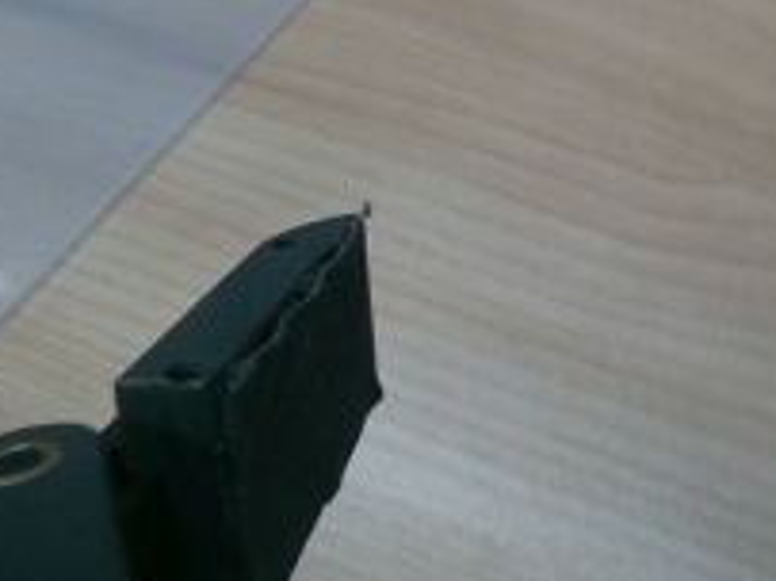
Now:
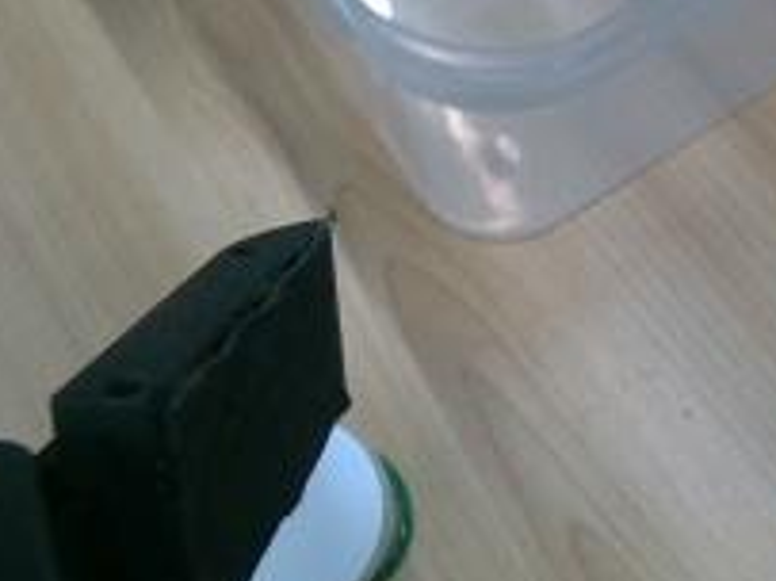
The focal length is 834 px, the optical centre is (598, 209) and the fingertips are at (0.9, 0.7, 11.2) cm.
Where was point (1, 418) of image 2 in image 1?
out of view
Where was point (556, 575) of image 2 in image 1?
out of view
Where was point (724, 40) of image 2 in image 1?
[186, 7]
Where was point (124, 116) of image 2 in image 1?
out of view
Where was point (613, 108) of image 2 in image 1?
[54, 132]
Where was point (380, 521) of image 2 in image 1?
out of view
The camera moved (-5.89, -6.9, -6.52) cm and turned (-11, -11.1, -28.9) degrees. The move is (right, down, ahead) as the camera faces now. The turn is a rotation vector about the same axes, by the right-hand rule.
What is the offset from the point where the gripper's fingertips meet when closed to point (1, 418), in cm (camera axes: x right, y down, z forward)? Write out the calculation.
Match in image 1: out of view, so can't triangulate
Estimated depth ≈ 21.4 cm
Right of the camera ≈ -15.5 cm
Down from the camera ≈ 5.4 cm
Offset = (right, down, depth) - fingertips = (-15.5, 5.4, 21.4) - (0.9, 0.7, 11.2) = (-16.4, 4.7, 10.2) cm
Between the fingers? no
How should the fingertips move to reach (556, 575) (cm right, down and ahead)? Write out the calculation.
Match in image 1: out of view, so can't triangulate
Estimated depth ≈ 21.1 cm
Right of the camera = (x - centre x) · depth / focal length = (556 - 598) · 21.1 / 834 = -1.1 cm
Down from the camera = (y - centre y) · depth / focal length = (575 - 209) · 21.1 / 834 = 9.3 cm
Offset = (right, down, depth) - fingertips = (-1.1, 9.3, 21.1) - (0.9, 0.7, 11.2) = (-2.0, 8.6, 9.9) cm
Between the fingers? no
